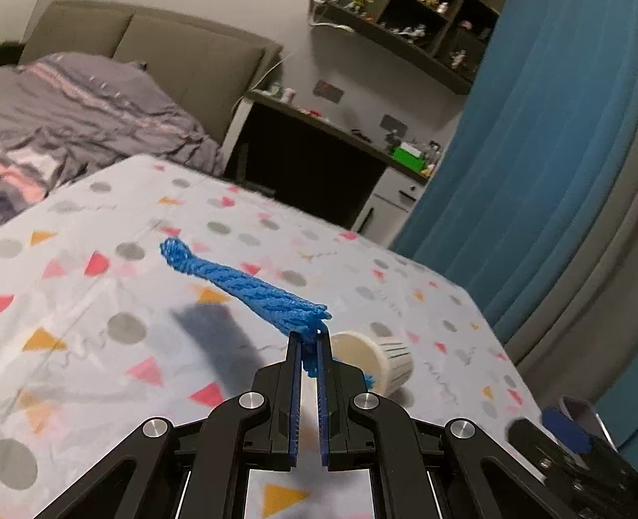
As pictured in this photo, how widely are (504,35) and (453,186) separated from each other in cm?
92.5

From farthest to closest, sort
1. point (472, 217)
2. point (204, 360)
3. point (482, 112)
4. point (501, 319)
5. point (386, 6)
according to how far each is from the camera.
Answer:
1. point (386, 6)
2. point (482, 112)
3. point (472, 217)
4. point (501, 319)
5. point (204, 360)

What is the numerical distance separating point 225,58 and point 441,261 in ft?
4.70

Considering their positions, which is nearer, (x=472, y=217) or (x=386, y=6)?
(x=472, y=217)

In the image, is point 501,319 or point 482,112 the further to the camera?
point 482,112

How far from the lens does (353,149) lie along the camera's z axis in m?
1.45

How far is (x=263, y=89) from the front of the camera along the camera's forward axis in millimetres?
1547

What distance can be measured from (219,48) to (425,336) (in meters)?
1.66

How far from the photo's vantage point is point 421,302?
0.52 metres

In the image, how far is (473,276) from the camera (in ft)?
2.94

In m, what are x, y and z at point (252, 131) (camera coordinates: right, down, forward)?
(-0.346, -0.671, 1.501)

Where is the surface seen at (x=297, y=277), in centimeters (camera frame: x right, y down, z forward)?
(-2.7, 2.3, 39.2)

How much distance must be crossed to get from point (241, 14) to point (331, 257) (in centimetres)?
176.4

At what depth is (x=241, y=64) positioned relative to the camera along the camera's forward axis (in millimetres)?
1345

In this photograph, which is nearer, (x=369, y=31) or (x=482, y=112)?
(x=482, y=112)

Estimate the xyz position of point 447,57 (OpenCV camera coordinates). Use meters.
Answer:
(0.764, -1.187, 1.419)

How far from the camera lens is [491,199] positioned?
94.1 cm

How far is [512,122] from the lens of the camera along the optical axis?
91.9 cm

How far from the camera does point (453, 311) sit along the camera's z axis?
0.56 meters

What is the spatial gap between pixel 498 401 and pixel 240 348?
0.37 m

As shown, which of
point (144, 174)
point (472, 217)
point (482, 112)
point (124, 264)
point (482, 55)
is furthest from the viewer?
point (482, 55)

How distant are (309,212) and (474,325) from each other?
1.20 m

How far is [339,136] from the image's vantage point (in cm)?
130.4
